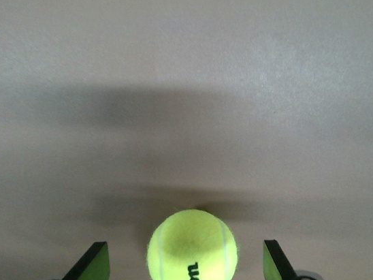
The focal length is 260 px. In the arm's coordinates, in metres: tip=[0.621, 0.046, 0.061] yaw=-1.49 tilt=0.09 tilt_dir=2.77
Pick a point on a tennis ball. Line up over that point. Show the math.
Tennis ball: at (192, 256)
Where the gripper would land: (189, 230)
Offset right in the image ≈ 0.003 m
Offset up in the image ≈ -0.013 m
Image right, in the arm's axes = (cos(yaw), sin(yaw)) = (cos(-1.49), sin(-1.49)) = (0.081, -0.997)
Image up, in the arm's axes = (-sin(yaw), cos(yaw)) = (0.997, 0.081)
Move = offset right · image right + offset up · image up = 0.003 · (0.081, -0.997) + (-0.013) · (0.997, 0.081) = (-0.013, -0.004) m
Goal = tip + move = (0.621, 0.046) + (-0.013, -0.004) = (0.608, 0.042) m
Length of the move = √((-0.013)² + (-0.004)²) = 0.014 m
Lined up already (within 0.02 m)? 0.014 < 0.02, so yes
